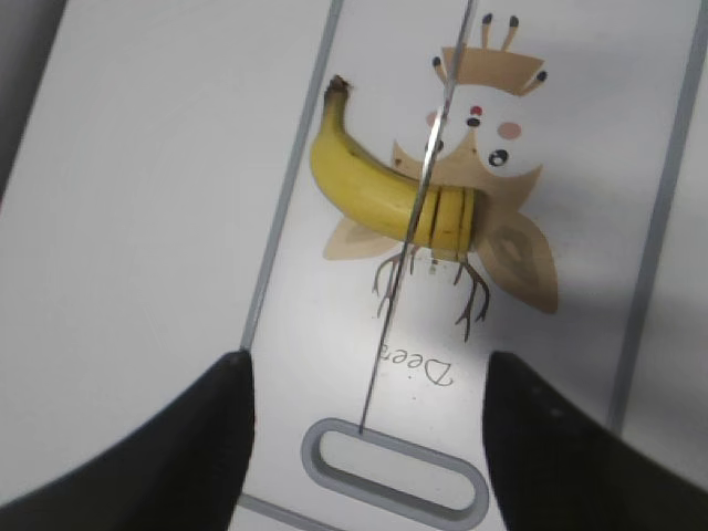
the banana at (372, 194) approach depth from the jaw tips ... 7 inches.
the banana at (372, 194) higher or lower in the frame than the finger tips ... Higher.
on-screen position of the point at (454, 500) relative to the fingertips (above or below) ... Below.
